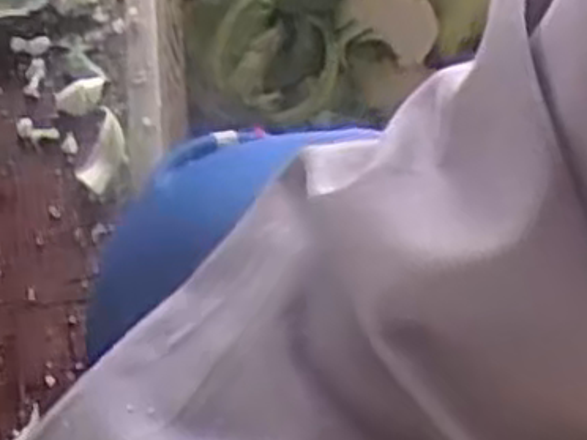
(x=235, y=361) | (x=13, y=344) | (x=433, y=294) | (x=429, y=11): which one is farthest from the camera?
(x=429, y=11)

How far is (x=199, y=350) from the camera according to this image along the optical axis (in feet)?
1.023

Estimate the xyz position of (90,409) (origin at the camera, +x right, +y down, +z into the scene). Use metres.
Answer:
(-0.058, 0.055, 0.311)

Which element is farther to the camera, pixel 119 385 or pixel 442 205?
pixel 119 385

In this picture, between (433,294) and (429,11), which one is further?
(429,11)

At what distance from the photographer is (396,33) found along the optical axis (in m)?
0.813

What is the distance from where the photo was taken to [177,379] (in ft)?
1.014

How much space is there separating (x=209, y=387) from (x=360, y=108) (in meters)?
0.574

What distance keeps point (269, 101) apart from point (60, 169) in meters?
0.292

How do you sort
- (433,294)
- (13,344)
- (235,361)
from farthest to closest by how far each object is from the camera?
(13,344) → (235,361) → (433,294)

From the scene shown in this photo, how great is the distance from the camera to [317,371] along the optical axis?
0.937ft

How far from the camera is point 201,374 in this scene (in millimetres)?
304

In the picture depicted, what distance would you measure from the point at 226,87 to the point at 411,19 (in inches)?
5.54

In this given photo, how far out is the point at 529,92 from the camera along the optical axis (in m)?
0.257

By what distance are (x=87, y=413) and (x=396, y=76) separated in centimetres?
56.5

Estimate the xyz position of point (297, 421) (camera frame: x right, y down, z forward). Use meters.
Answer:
(0.001, 0.052, 0.282)

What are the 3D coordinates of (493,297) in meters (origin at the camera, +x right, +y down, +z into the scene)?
(0.046, 0.018, 0.257)

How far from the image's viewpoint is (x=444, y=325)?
0.863ft

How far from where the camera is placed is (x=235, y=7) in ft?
2.594

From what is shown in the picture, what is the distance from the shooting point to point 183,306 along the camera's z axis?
1.082ft

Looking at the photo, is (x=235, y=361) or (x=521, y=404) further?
(x=235, y=361)

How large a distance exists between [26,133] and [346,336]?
1.002ft

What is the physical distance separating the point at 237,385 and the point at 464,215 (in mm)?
77
